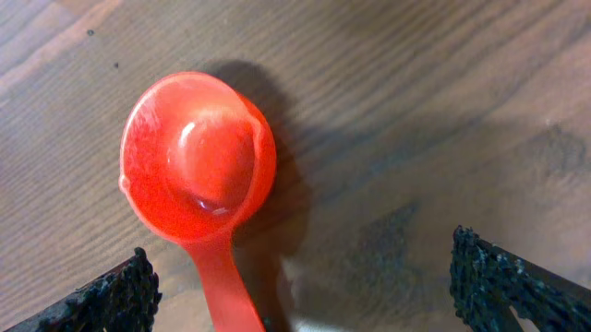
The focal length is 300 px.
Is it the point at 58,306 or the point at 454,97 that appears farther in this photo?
the point at 454,97

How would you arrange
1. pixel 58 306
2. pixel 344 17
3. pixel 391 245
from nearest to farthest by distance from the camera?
pixel 58 306 < pixel 391 245 < pixel 344 17

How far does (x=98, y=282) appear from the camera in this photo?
7.6 centimetres

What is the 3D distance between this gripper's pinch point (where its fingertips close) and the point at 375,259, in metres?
0.041

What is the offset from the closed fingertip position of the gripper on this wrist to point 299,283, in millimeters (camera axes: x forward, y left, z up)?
(31, -3, -15)

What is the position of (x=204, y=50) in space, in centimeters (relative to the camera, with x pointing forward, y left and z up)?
(16.0, 4.7, 6.1)

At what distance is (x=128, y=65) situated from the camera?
174mm

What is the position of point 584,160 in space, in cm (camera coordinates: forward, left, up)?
(10.4, -10.3, 0.1)

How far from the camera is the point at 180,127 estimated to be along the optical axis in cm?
14.0

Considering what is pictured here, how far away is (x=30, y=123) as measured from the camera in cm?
19.0

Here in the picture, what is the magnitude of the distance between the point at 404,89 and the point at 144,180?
118 millimetres

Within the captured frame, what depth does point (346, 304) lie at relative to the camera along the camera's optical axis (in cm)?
11.9

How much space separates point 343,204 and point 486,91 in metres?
0.072

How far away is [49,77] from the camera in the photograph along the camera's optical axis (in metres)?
0.192

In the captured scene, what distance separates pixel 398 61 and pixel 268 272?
0.353 feet

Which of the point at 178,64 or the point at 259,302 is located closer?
the point at 259,302

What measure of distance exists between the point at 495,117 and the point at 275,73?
0.095 metres

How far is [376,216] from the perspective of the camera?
121mm

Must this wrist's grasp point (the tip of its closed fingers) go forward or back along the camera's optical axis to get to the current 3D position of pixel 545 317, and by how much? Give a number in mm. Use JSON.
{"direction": "back", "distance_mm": 36}

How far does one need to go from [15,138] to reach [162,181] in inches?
5.30

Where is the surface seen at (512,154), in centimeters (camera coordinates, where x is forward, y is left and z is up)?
(11.1, -8.2, 0.4)

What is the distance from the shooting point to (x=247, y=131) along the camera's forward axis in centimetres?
13.9

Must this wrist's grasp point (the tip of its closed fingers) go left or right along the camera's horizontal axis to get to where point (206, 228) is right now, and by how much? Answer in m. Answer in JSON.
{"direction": "left", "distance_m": 0.037}

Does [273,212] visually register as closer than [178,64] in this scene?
Yes

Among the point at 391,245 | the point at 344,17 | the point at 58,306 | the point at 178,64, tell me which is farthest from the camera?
the point at 178,64

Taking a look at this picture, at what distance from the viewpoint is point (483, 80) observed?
0.387 ft

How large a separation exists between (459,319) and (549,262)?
4.9 centimetres
